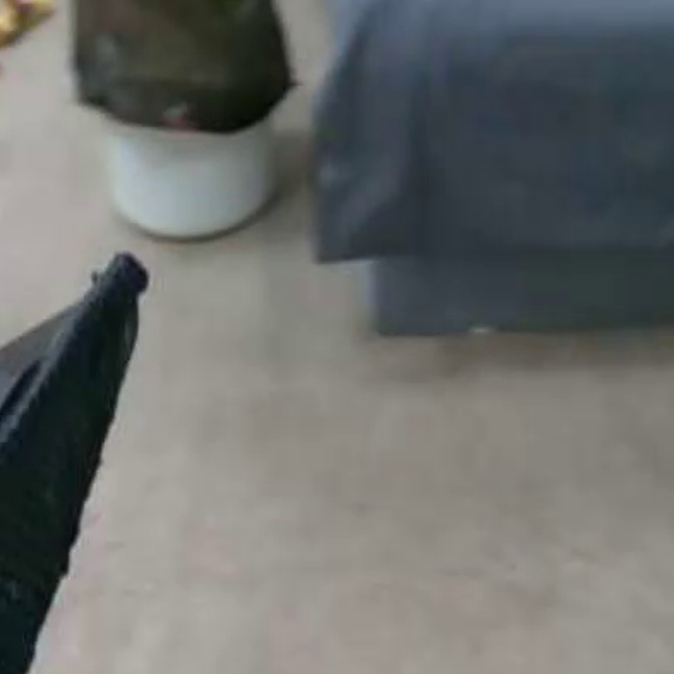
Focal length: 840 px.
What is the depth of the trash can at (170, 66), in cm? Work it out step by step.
Real size ~ 23.3 cm
Edges: (74, 71), (287, 61)
Apparent size = sqrt((287 - 74)**2 + (71 - 61)**2) = 213 px
Distance from the camera = focal length * real size / apparent size = 840 * 23.3 / 213 = 91.9 cm
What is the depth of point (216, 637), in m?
0.627
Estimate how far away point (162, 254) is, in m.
0.978
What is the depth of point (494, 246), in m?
0.798
